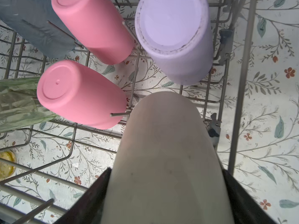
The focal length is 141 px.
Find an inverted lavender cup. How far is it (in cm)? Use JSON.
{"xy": [173, 28], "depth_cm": 10.8}
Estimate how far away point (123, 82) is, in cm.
30.4
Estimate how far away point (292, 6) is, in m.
0.249
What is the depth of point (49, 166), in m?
0.322
